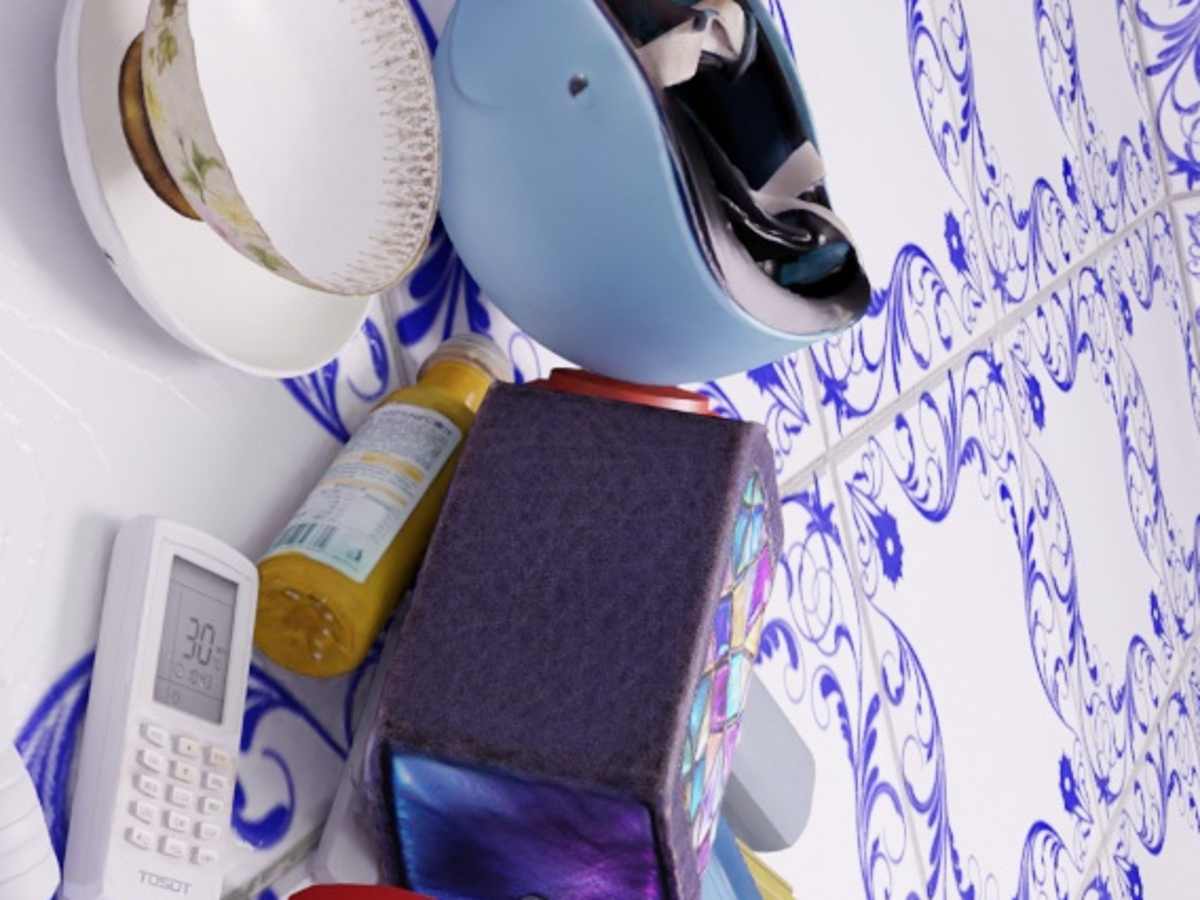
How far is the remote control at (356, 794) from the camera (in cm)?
78.8
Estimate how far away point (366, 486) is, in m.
0.764
